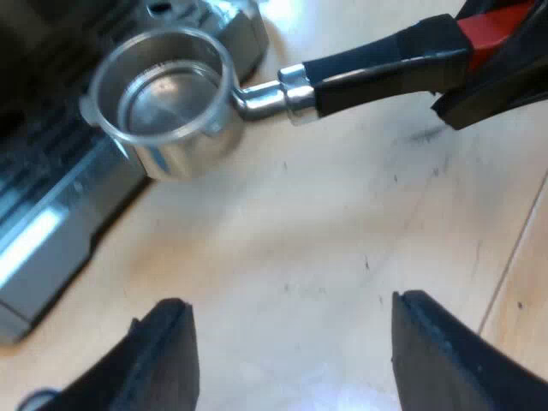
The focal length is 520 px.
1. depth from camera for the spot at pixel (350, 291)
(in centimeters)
34.7 centimeters.
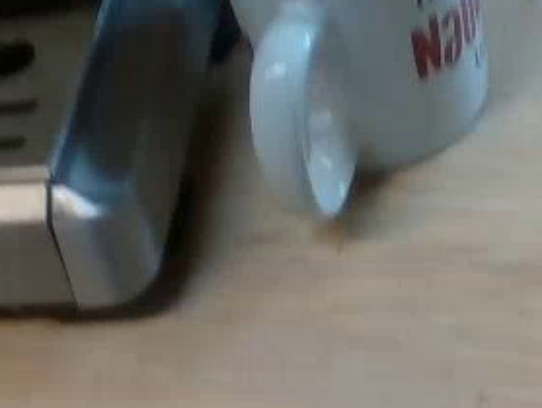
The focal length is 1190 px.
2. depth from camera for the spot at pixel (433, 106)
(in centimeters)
39.7 centimeters.
